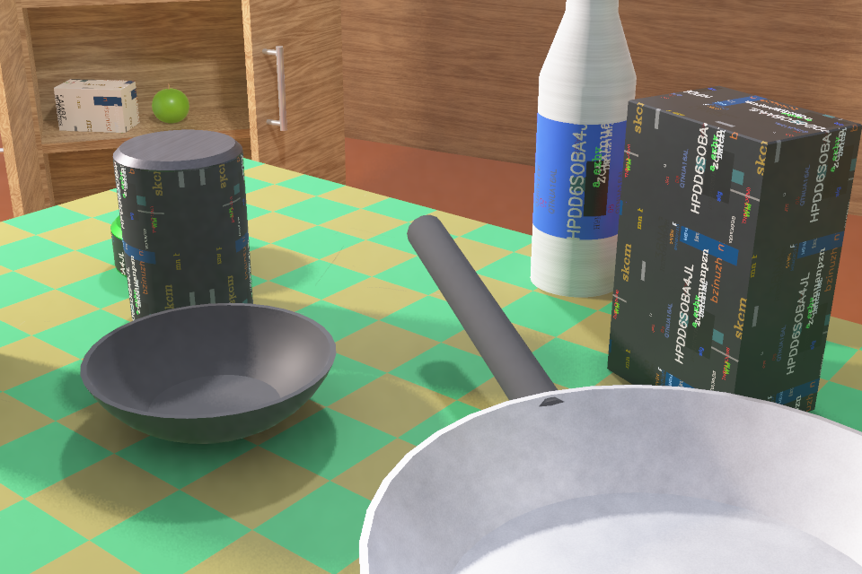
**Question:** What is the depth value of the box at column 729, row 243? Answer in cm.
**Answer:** around 50.8 centimeters

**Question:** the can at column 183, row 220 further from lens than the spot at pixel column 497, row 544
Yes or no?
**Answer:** yes

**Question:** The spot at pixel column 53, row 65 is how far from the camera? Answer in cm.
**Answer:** around 189.1 centimeters

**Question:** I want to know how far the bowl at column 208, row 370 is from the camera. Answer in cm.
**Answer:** around 59.4 centimeters

